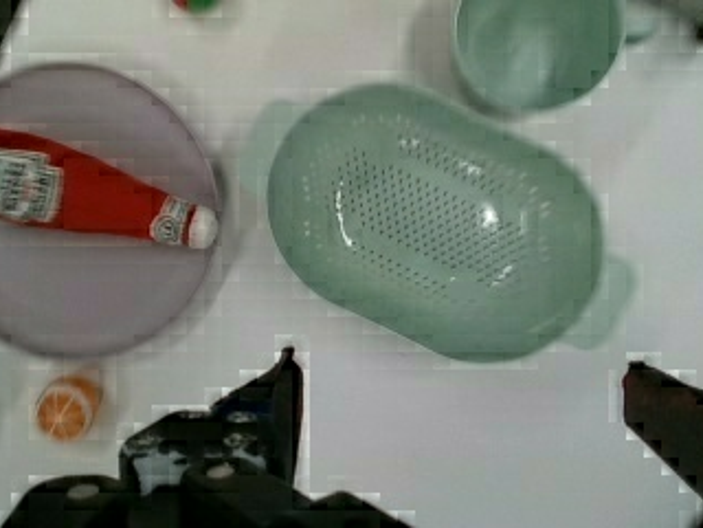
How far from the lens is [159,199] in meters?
0.522

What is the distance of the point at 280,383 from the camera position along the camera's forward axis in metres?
0.139

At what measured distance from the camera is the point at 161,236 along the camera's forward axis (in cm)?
52.7

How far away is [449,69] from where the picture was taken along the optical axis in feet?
1.918

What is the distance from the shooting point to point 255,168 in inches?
22.44

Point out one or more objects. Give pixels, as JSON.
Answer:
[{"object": "strainer", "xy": [436, 221]}]

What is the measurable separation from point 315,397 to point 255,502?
0.479 metres

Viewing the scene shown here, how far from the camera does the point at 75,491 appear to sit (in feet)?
0.313

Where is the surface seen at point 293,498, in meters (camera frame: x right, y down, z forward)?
(-0.008, 0.033, 0.095)

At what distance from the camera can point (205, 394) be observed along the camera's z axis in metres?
0.560

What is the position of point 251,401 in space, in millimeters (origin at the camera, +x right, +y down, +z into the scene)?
(-19, 26, 130)

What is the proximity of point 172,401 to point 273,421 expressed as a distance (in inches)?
18.33

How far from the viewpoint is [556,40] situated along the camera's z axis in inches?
22.15
